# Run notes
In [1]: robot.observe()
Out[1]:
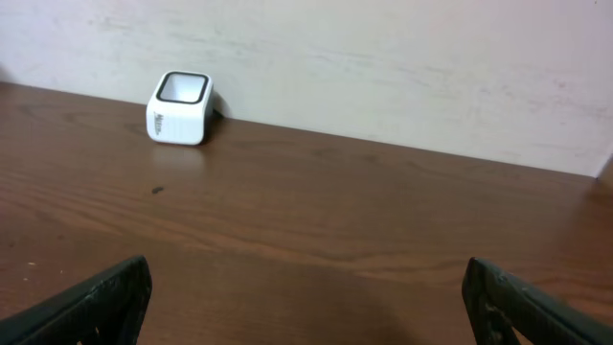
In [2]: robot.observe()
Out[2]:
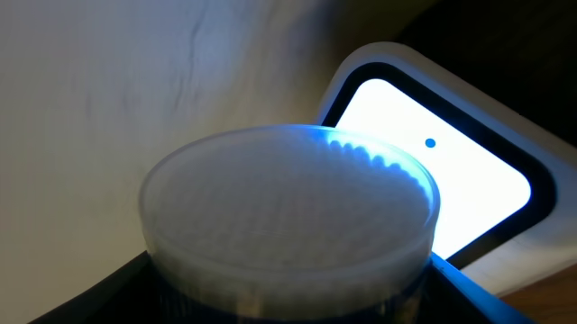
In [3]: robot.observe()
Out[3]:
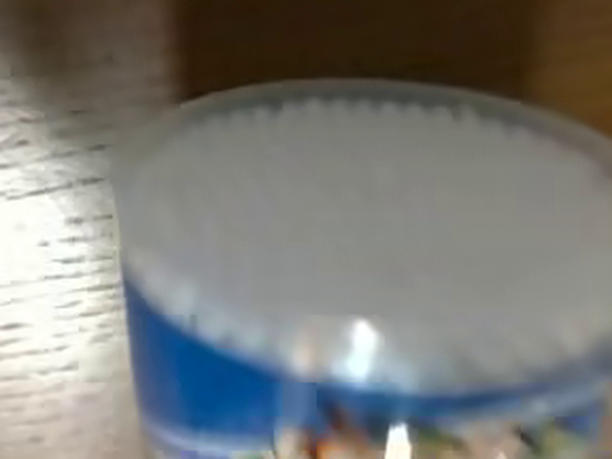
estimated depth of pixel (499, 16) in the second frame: 15 cm
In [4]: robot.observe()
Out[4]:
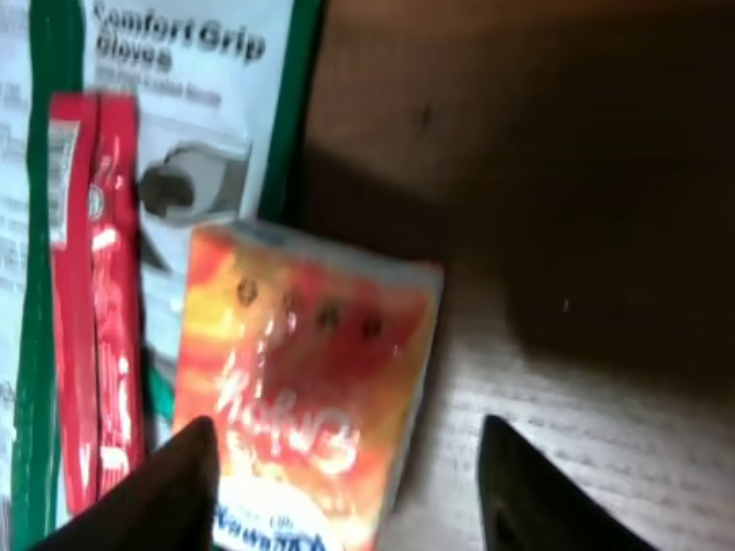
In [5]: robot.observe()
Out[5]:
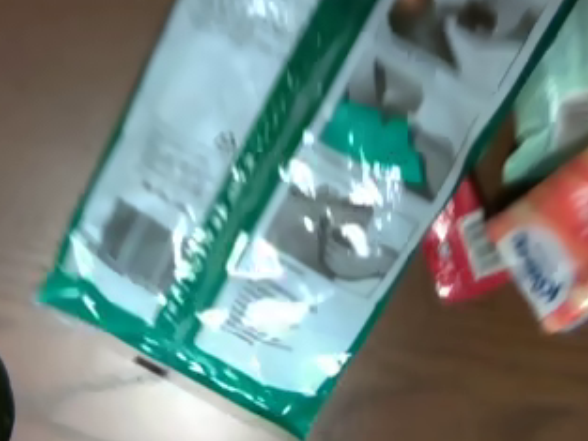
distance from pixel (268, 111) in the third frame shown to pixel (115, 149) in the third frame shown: 3 cm
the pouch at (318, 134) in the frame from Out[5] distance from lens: 24 cm
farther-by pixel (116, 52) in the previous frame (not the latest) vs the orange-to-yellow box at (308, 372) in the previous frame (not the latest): 3 cm
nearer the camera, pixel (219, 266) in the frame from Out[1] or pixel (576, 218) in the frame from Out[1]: pixel (219, 266) in the frame from Out[1]
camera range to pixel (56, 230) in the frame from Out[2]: 23 cm
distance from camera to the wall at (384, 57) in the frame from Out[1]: 52 cm
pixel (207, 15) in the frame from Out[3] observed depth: 12 cm
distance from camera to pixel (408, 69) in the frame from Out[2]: 11 cm
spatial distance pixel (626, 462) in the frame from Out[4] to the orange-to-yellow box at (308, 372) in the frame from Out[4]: 7 cm
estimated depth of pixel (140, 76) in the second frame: 14 cm
